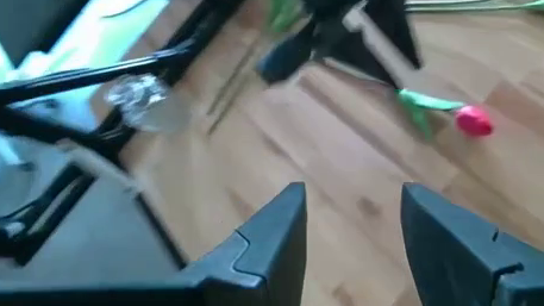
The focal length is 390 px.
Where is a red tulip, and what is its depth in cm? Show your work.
Location: (473, 119)
Endpoints: (456, 121), (489, 121)
Span in pixels = 489 - 456 = 33 px
Real span ≈ 3.8 cm
Depth = focal length * real span / span in pixels = 390 * 3.8 / 33 = 44.9 cm
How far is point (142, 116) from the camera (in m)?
0.623
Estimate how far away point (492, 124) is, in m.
0.477
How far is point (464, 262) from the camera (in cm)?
6.9
